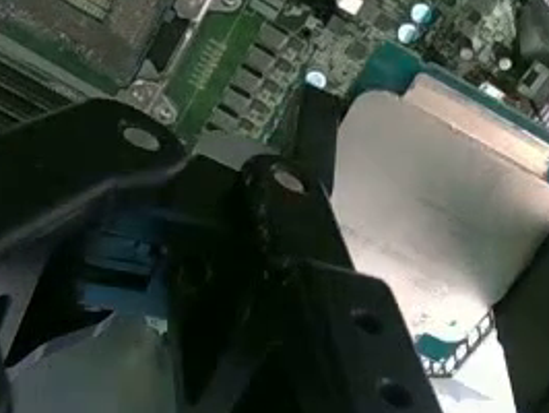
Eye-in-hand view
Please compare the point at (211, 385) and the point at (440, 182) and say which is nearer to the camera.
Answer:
the point at (211, 385)
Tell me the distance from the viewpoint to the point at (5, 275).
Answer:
about 84 mm
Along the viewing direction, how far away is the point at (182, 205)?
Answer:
about 106 mm
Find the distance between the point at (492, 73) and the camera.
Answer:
about 324 mm
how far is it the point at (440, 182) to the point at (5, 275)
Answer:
about 78 mm
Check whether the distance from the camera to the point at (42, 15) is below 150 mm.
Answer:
no
